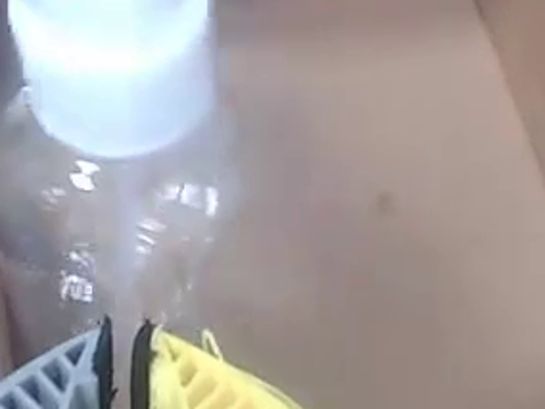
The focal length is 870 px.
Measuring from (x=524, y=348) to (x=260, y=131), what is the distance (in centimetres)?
9.0

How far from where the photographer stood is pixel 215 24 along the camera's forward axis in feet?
0.834

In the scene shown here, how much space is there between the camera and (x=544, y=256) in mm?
246

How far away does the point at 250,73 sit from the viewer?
246mm

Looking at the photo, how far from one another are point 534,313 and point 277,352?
7.2 cm

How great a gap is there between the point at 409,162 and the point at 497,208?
28mm

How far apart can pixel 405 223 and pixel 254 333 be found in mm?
53

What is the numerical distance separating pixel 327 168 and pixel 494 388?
0.071 metres

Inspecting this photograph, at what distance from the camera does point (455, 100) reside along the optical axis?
0.260 m

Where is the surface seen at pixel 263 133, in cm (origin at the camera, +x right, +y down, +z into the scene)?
(-0.2, -2.0, 23.9)

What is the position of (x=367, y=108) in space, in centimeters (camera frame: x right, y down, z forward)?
(2.7, -2.7, 25.1)

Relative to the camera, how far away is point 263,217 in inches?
9.04

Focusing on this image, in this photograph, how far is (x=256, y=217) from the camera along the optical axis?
0.229 meters

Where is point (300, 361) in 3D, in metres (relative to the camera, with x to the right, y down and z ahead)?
(0.007, 0.039, 0.218)

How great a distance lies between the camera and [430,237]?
24.0 centimetres

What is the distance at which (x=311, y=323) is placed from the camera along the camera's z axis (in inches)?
8.75

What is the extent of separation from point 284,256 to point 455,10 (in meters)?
0.101

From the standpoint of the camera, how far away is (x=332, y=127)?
0.245 metres
